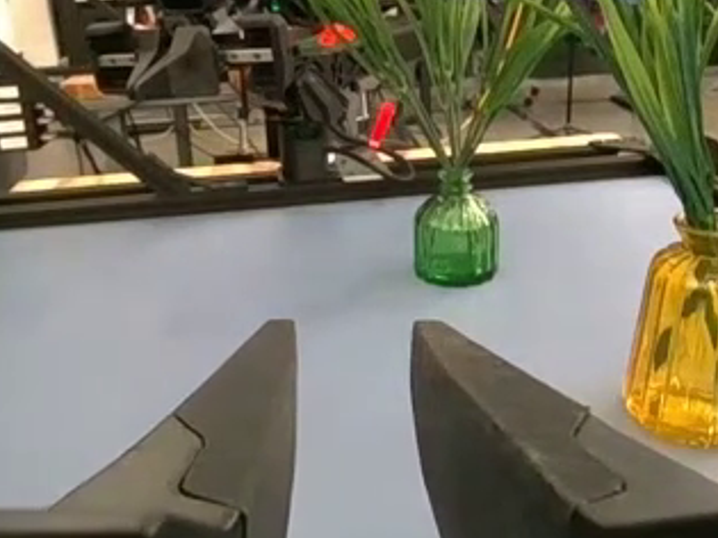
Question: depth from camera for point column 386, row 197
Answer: 76.5 cm

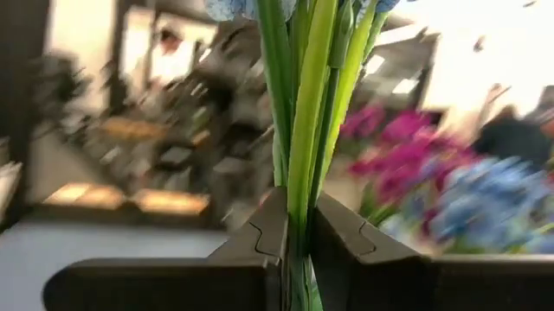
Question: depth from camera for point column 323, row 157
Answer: 8.7 cm

